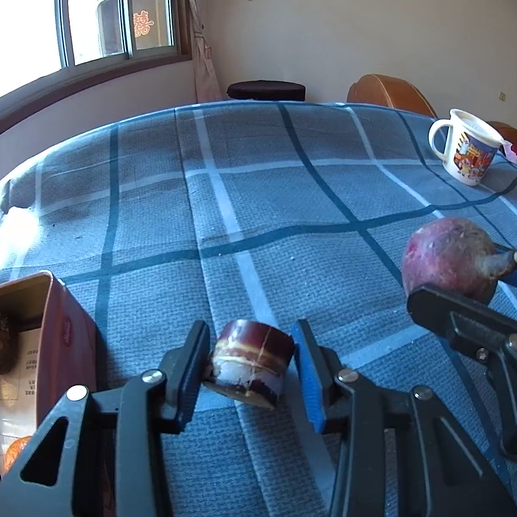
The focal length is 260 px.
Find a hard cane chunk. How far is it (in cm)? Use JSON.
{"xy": [251, 359], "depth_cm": 9.2}
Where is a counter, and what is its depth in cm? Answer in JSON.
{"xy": [257, 208], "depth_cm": 21.0}
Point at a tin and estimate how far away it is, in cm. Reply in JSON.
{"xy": [46, 306], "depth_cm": 9.3}
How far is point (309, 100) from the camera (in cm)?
196.2
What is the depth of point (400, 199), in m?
0.232
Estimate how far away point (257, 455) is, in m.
0.094
